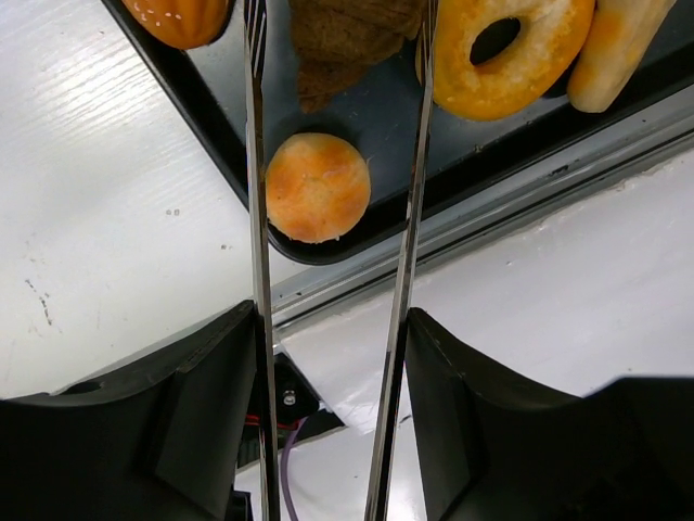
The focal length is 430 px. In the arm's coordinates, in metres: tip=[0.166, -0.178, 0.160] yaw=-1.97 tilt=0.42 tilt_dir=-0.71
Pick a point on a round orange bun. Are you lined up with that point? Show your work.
Round orange bun: at (319, 183)
Going straight down, the gripper lands at: (311, 202)
Offset right in the picture ≈ 0.005 m
Offset up in the picture ≈ 0.011 m
Picture right, in the arm's axes = (cos(yaw), sin(yaw)) = (cos(-1.97), sin(-1.97)) = (-0.389, -0.921)
Picture up, in the arm's axes = (-sin(yaw), cos(yaw)) = (0.921, -0.389)
Move = offset right · picture right + offset up · picture up = 0.005 · (-0.389, -0.921) + 0.011 · (0.921, -0.389) = (0.008, -0.009) m
Goal = tip + move = (0.166, -0.178) + (0.008, -0.009) = (0.174, -0.187) m
Length of the move = √(0.008² + (-0.009)²) = 0.012 m
Lined up (within 0.02 m)? 0.012 < 0.02, so yes
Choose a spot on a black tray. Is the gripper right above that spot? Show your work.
Black tray: at (473, 154)
Going straight down, the gripper lands at: (311, 202)
Offset right in the picture ≈ 0.111 m
Offset up in the picture ≈ 0.017 m
Picture right, in the arm's axes = (cos(yaw), sin(yaw)) = (cos(-1.97), sin(-1.97)) = (-0.389, -0.921)
Picture up, in the arm's axes = (-sin(yaw), cos(yaw)) = (0.921, -0.389)
Move = offset right · picture right + offset up · picture up = 0.111 · (-0.389, -0.921) + 0.017 · (0.921, -0.389) = (-0.028, -0.109) m
Goal = tip + move = (0.166, -0.178) + (-0.028, -0.109) = (0.138, -0.287) m
Length of the move = √((-0.028)² + (-0.109)²) = 0.113 m
Lined up (within 0.02 m)? 0.113 ≥ 0.02, so no
